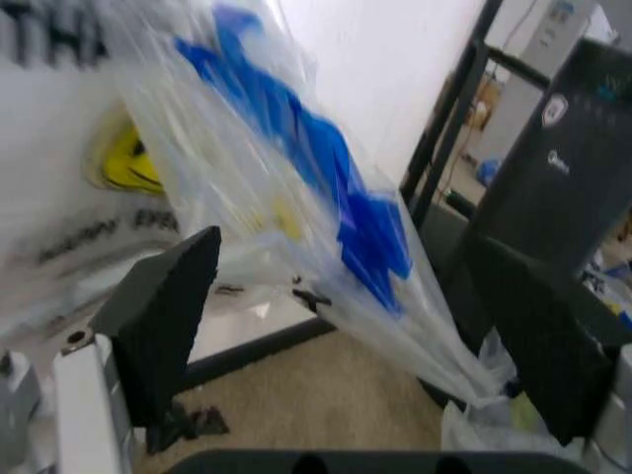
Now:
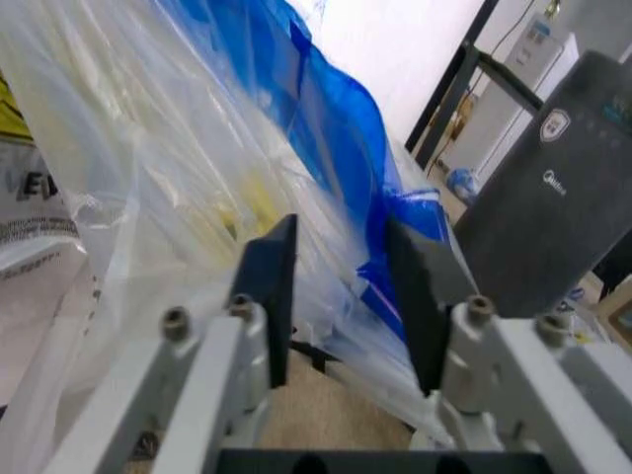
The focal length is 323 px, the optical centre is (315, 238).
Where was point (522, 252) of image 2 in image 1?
[536, 230]
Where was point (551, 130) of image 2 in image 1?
[551, 115]
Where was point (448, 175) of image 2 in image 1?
[477, 167]
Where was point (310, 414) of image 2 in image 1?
[349, 397]
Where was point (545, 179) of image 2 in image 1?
[549, 159]
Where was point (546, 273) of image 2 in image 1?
[560, 246]
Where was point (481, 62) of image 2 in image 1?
[492, 57]
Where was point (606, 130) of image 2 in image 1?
[602, 108]
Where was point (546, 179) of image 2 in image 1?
[550, 159]
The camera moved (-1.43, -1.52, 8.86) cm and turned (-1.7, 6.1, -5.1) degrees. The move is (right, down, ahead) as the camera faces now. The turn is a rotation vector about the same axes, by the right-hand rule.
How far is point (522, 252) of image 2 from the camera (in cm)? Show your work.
Match in image 1: (536, 230)
Lens distortion: small
With the camera's turn undone = (536, 230) rotated by (1.7, -6.1, 5.1) degrees = (489, 238)
Parallax in x = 489 - 522 = -33 px
Pixels from centre = 489 - 315 = 174 px
Depth = (focal length * move right - pixels from centre * move ahead) / parallax = (323 * (-1.43) - 174 * 8.86) / (-33) = (-461.89 - 1541.64) / (-33) = -2003.53 / (-33) = 60.7 cm
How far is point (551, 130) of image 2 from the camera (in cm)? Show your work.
Match in image 1: (551, 115)
Lens distortion: small, but non-square pixels can throw off triangulation
Depth: about 55.1 cm
